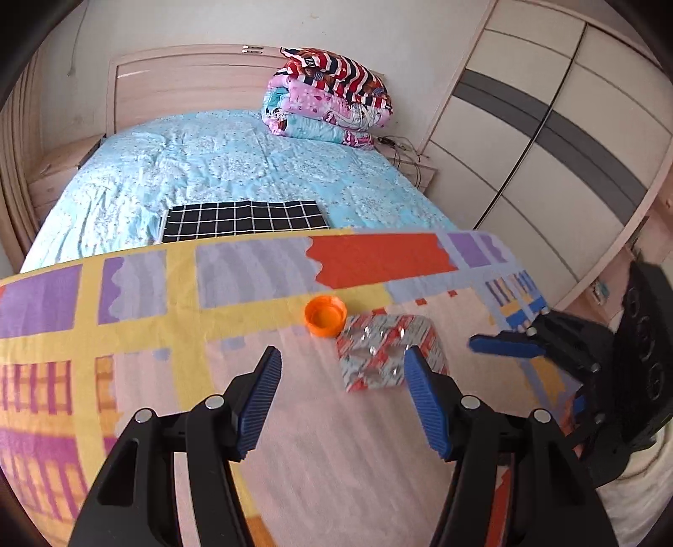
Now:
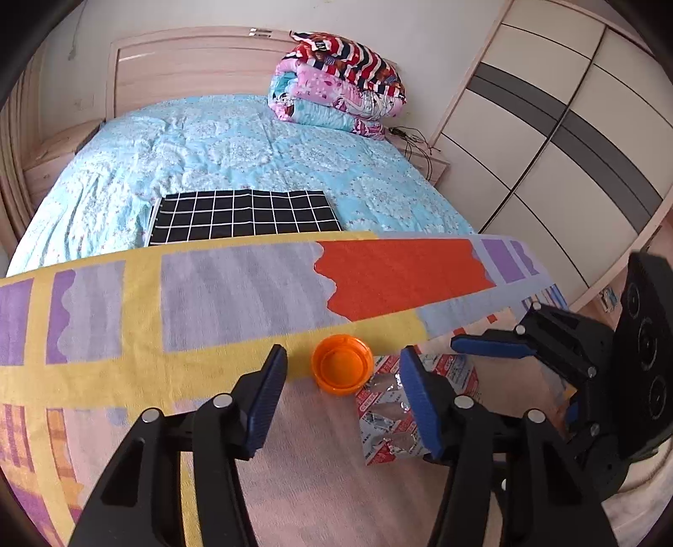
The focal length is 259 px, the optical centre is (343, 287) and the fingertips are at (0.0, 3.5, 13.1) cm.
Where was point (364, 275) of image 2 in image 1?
[343, 259]
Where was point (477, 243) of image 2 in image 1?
[443, 236]
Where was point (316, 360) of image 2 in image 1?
[306, 312]
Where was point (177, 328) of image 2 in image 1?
[209, 293]
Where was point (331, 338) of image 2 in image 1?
[318, 298]
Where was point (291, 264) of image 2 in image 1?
[289, 251]
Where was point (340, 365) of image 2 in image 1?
[324, 314]
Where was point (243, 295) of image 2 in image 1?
[255, 271]
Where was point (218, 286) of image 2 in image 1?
[238, 265]
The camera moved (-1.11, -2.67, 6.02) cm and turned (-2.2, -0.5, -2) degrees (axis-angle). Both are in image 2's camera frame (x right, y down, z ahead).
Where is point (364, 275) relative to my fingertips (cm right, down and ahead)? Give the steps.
Match in image 1: (343, 259)
Lens distortion: small
Corrected for the turn = (343, 259) rotated by (2.2, 0.5, 2) degrees = (346, 249)
Disparity in y = 249 - 275 = -26 px
Pixels from centre = 249 - 287 = -38 px
Depth = (focal length · move down - pixels from centre · move ahead) / disparity = (259 · (-2.67) - (-38) · 6.02) / (-26) = (-691.53 - (-228.76)) / (-26) = -462.77 / (-26) = 17.8 cm
Right of the camera = (x - centre x) · depth / focal length = (364 - 343) · 17.8 / 259 = 1.4 cm
Down from the camera = (y - centre y) · depth / focal length = (275 - 287) · 17.8 / 259 = -0.8 cm
From the fingertips = (right, down, depth) - fingertips = (1.4, -0.8, 17.8) - (0.0, 3.5, 13.1) = (1.4, -4.3, 4.7) cm
Would closing now pinch that exact spot? no
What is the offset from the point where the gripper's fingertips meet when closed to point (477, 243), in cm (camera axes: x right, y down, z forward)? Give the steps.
Match in image 1: (443, 236)
Lens distortion: too large to triangulate
Depth by eye ≈ 26.6 cm
Right of the camera ≈ 15.4 cm
Down from the camera ≈ -5.1 cm
From the fingertips = (right, down, depth) - fingertips = (15.4, -5.1, 26.6) - (0.0, 3.5, 13.1) = (15.4, -8.6, 13.5) cm
Would closing now pinch that exact spot? no
